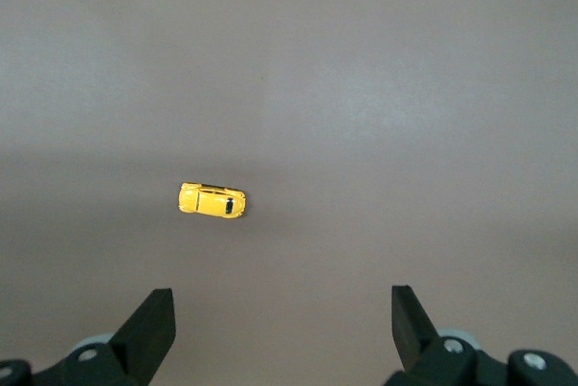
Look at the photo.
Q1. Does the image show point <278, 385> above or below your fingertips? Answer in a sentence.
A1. In the image, point <278, 385> is below the fingertips.

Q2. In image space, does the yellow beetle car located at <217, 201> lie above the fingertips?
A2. Yes.

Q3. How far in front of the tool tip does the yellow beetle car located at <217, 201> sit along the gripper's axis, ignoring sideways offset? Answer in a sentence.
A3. Moving straight along its axis, the tool tip reaches the level of the yellow beetle car located at <217, 201> after 40.1 cm.

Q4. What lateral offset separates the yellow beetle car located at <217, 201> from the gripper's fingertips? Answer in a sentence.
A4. Lining my fingers up with the yellow beetle car located at <217, 201> takes a sideways move of 12.4 cm to the left.

